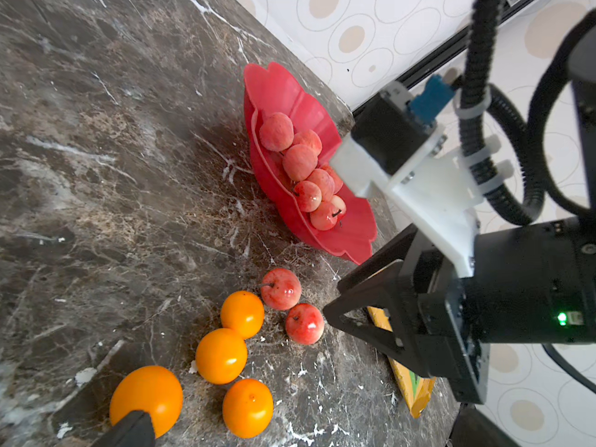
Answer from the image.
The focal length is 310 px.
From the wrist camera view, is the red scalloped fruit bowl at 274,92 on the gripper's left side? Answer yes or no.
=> yes
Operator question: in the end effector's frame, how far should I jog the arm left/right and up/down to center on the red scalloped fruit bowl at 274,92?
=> Go 3 cm to the left and 8 cm up.
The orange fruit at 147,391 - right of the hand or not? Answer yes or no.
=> no
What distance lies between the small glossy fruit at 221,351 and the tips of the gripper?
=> 11 cm.
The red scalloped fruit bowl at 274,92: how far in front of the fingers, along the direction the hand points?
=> About 36 cm along the axis.
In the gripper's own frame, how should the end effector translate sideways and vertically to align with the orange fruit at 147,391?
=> To center the orange fruit at 147,391 on the tool axis, the gripper moves 7 cm to the left and 4 cm down.
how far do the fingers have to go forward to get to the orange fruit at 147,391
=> The orange fruit at 147,391 is 4 cm ahead.
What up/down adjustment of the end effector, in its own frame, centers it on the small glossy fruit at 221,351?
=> The gripper's vertical error to the small glossy fruit at 221,351, expressed in its own frame, is 5 cm down.
